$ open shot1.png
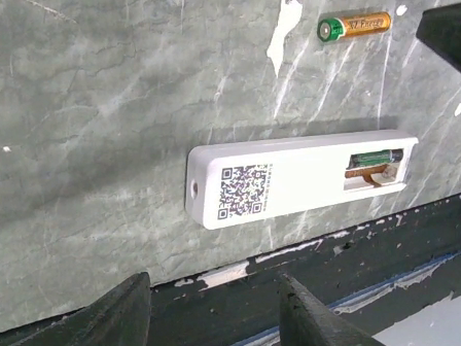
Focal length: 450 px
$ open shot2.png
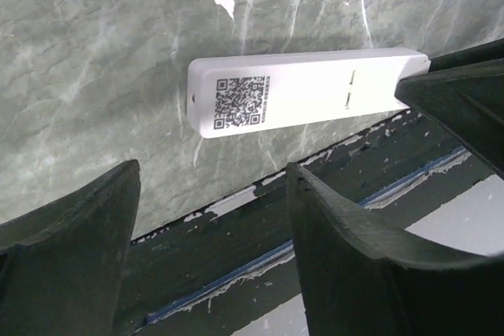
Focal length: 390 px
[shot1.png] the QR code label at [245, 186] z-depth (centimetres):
20.7
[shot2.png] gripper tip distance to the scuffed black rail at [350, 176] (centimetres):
15.8
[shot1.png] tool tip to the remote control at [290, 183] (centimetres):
9.1
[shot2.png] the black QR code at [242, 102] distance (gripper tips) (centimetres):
4.8
